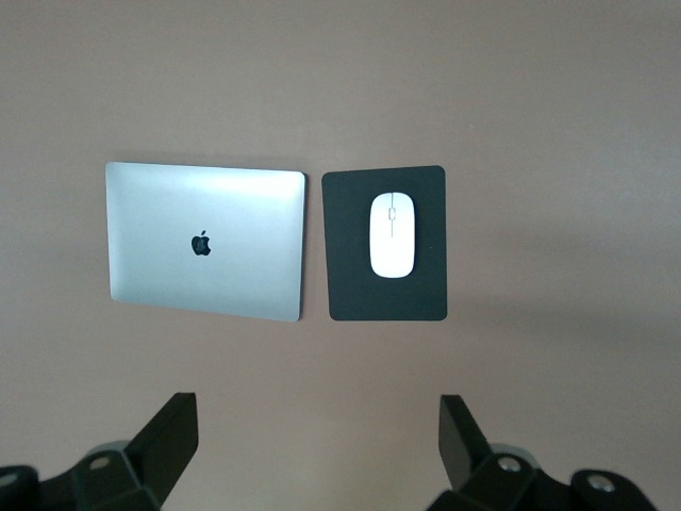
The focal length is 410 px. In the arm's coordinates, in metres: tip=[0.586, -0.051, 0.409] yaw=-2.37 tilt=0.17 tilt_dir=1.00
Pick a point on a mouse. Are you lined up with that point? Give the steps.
Mouse: pixel (391, 218)
Going straight down, the gripper lands at: (384, 268)
Error right in the image ≈ 0.010 m
Error up in the image ≈ 0.067 m
Image right, in the arm's axes = (cos(yaw), sin(yaw)) = (cos(-2.37), sin(-2.37)) = (-0.717, -0.697)
Image up, in the arm's axes = (-sin(yaw), cos(yaw)) = (0.697, -0.717)
Move = error right × image right + error up × image up = 0.010 × (-0.717, -0.697) + 0.067 × (0.697, -0.717) = (0.040, -0.055) m
Goal = tip + move = (0.586, -0.051) + (0.040, -0.055) = (0.626, -0.106) m
Distance to move = √(0.040² + (-0.055)²) = 0.068 m
Lined up (within 0.02 m)? 0.068 ≥ 0.02, so no
